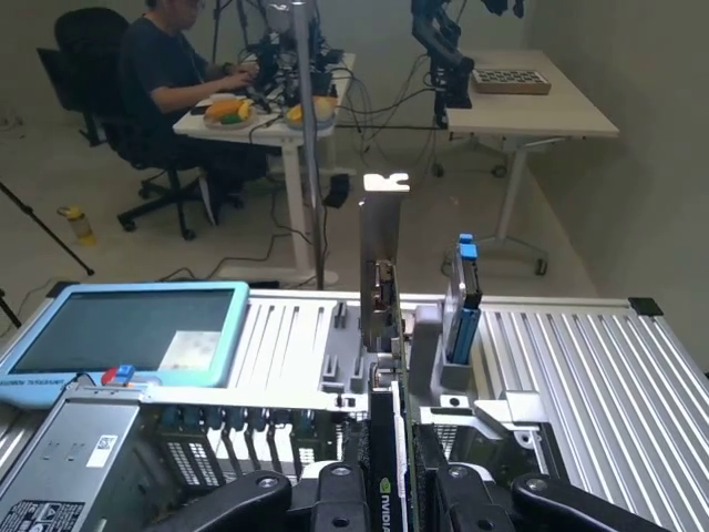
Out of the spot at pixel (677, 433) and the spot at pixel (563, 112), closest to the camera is the spot at pixel (677, 433).
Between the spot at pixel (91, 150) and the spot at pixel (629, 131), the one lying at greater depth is the spot at pixel (91, 150).
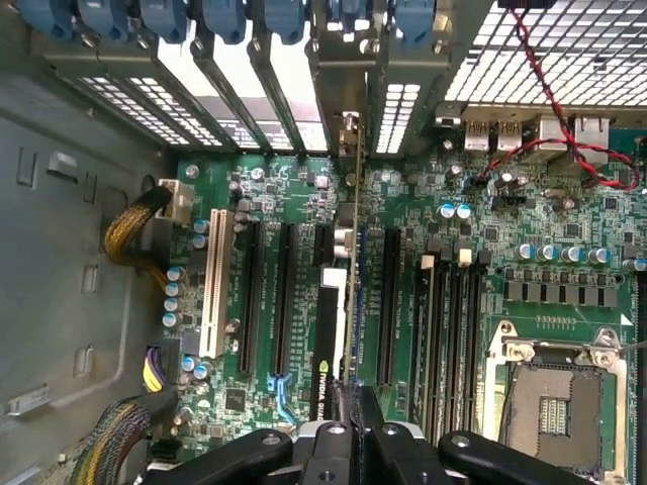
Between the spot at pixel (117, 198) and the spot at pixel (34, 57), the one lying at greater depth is the spot at pixel (117, 198).
